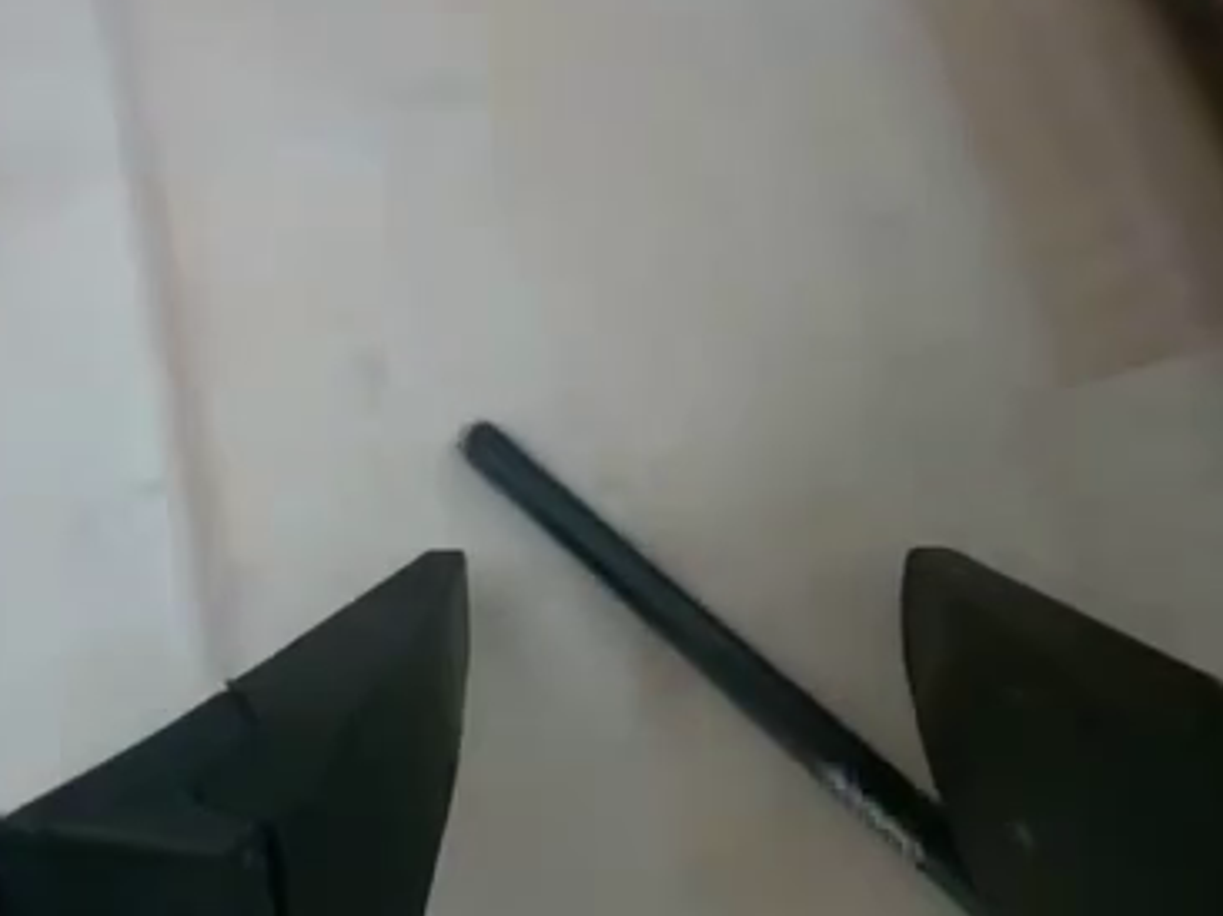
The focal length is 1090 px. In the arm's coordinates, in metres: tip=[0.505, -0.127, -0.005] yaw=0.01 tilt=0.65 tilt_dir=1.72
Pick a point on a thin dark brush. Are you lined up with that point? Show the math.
Thin dark brush: pixel (696, 636)
Going straight down, the gripper lands at: (703, 600)
Error right in the image ≈ 0.000 m
Error up in the image ≈ -0.003 m
Image right, in the arm's axes = (cos(yaw), sin(yaw)) = (cos(0.01), sin(0.01)) = (1.000, 0.010)
Image up, in the arm's axes = (-sin(yaw), cos(yaw)) = (-0.010, 1.000)
Move = error right × image right + error up × image up = 0.000 × (1.000, 0.010) + (-0.003) × (-0.010, 1.000) = (0.000, -0.003) m
Target = tip + move = (0.505, -0.127) + (0.000, -0.003) = (0.505, -0.130) m
Distance to move = √(0.000² + (-0.003)²) = 0.003 m
Lined up (within 0.02 m)? 0.003 < 0.02, so yes
